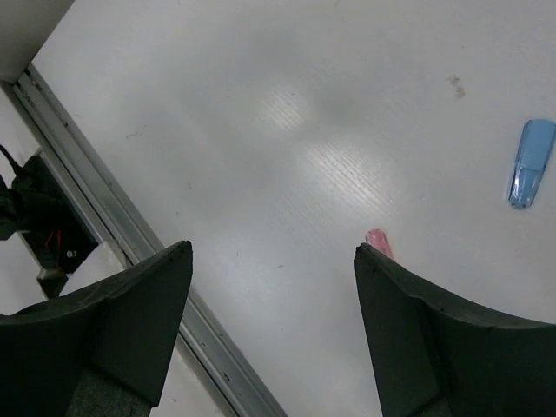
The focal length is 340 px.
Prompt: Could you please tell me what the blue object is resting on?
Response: The blue object is resting on the pale, smooth surface.

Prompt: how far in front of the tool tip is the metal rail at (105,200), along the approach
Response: Close to 24.7 cm.

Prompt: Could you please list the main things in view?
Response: Gripper fingers, blue object, pink object, metal rail, black device, white surface

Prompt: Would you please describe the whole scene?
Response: A dark two-fingered gripper is held over a mostly bare, pale surface with a few smudges and soft light reflections. A blue elongated object lies toward the right, and a pink object is partly hidden behind one of the fingers. A metal rail runs diagonally along the left side, with a black device beyond it.

